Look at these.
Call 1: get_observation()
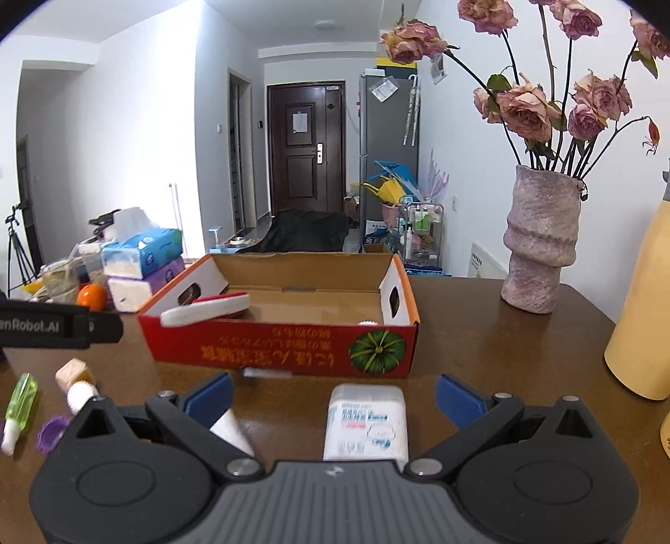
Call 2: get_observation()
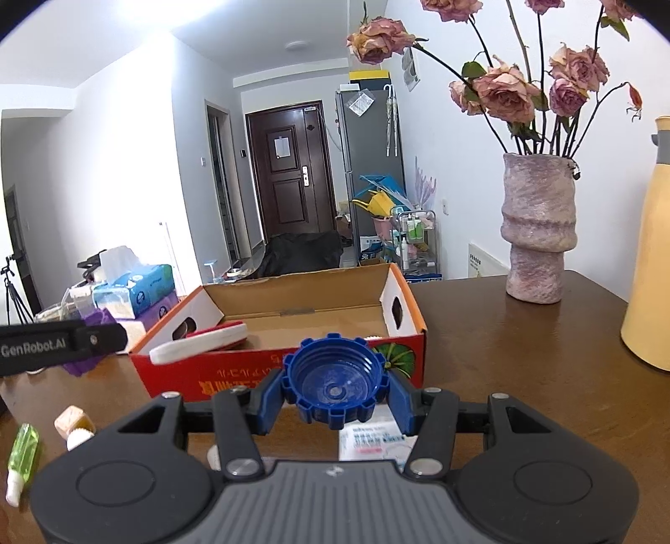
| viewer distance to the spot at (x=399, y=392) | 0.11 metres |
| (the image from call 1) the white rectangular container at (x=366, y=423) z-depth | 0.23 metres |
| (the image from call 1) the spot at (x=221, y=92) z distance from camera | 2.57 metres |
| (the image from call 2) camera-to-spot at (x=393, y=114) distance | 2.51 metres |
